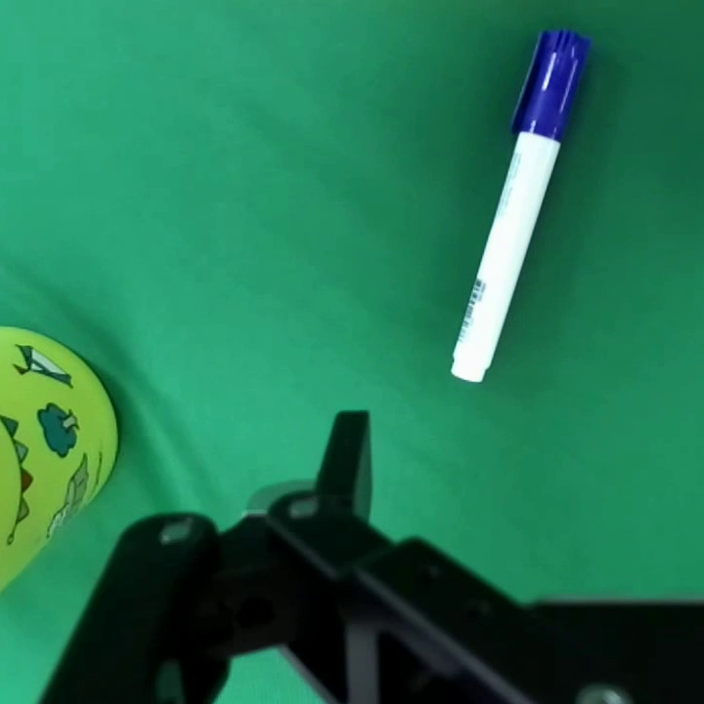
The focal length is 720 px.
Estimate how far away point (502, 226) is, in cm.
26.8
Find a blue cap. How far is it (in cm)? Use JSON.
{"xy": [549, 91], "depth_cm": 25.7}
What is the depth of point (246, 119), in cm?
26.7
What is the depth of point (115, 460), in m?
0.29
